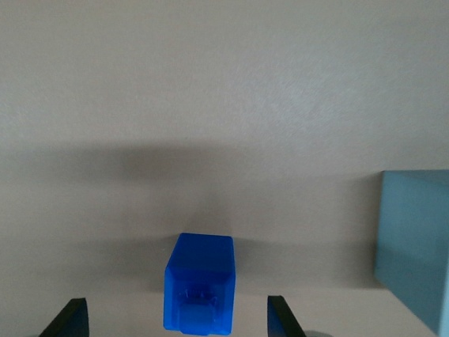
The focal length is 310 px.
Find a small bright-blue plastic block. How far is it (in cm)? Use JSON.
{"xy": [200, 277], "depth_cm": 18.8}
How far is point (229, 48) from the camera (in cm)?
23.1
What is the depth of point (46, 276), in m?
0.278
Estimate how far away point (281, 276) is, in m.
0.263
